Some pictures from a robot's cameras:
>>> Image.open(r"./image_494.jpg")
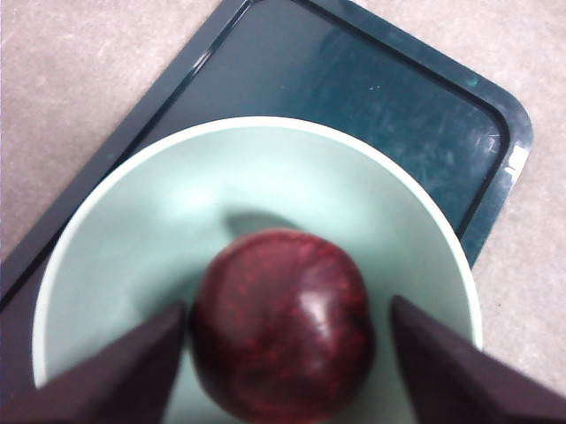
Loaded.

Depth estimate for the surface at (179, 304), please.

about 11.7 centimetres

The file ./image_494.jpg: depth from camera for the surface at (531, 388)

about 7.4 centimetres

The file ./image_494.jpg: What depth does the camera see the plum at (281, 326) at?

about 10.3 centimetres

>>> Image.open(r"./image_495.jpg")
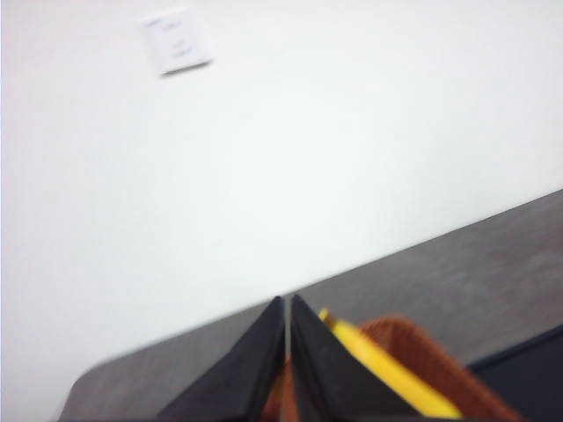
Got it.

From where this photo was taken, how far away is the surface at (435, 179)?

about 85.3 centimetres

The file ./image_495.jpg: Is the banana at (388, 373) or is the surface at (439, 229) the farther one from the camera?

the surface at (439, 229)

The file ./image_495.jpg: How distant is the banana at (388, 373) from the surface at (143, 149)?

about 51.3 centimetres

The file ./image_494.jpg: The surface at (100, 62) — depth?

about 19.4 centimetres

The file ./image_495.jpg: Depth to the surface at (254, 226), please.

about 76.4 centimetres

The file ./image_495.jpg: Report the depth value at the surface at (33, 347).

about 70.4 centimetres

